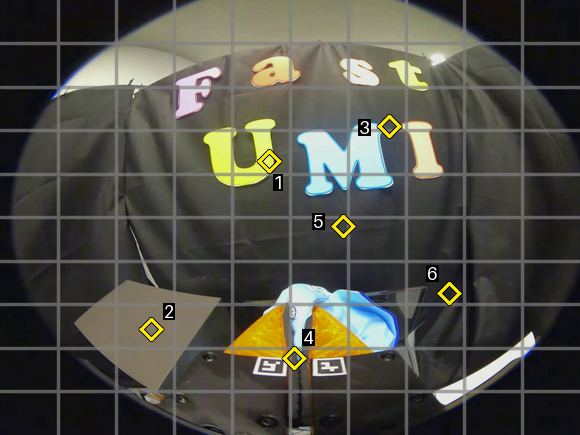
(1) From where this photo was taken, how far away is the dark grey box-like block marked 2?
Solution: 25.1 cm
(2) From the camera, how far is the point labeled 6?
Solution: 77.8 cm
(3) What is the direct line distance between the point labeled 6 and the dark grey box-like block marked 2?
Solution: 133.0 cm
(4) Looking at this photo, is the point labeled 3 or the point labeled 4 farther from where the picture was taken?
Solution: the point labeled 3
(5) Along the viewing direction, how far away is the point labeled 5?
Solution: 81.1 cm
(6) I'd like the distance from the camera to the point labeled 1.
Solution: 80.2 cm
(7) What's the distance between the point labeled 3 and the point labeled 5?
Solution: 54.0 cm
